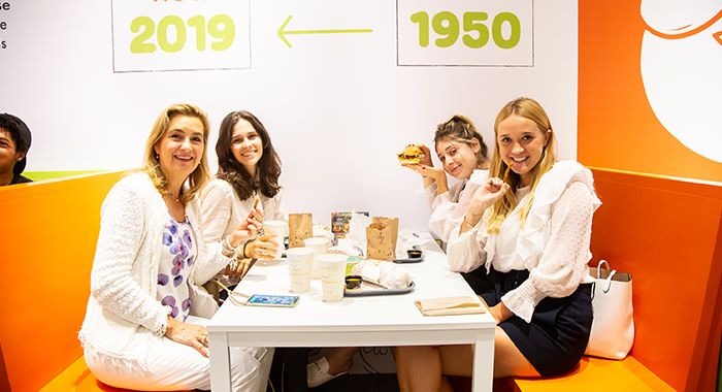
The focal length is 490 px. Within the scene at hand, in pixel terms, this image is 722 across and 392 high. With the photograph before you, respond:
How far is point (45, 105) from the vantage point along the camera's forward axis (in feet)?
9.52

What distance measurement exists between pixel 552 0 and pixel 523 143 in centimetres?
141

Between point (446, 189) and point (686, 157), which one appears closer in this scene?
point (686, 157)

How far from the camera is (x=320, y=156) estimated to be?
9.66 feet

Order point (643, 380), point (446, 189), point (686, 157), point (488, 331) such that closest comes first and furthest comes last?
point (488, 331) < point (643, 380) < point (686, 157) < point (446, 189)

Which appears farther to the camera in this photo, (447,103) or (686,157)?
(447,103)

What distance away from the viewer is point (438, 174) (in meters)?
2.74

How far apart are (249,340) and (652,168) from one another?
6.65 ft

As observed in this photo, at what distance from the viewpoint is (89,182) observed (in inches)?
84.8

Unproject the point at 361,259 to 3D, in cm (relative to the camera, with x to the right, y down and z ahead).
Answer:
(0, 26, 203)

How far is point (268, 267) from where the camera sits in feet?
6.66

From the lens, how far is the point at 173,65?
2.88m

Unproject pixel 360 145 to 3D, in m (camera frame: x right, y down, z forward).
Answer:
(0.00, -0.30, 2.94)

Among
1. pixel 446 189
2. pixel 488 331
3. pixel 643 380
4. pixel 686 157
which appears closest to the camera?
pixel 488 331

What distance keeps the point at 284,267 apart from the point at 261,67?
1384 mm

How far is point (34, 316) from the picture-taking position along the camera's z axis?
1.71 m

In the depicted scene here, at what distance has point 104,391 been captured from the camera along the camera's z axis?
1.67 meters

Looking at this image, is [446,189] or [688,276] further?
[446,189]

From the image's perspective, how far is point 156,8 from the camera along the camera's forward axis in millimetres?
2846

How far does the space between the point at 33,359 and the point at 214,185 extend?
109 cm

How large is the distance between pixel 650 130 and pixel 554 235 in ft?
3.42

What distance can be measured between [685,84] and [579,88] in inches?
32.1

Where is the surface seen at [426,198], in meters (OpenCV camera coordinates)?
(0.39, 0.02, 2.96)
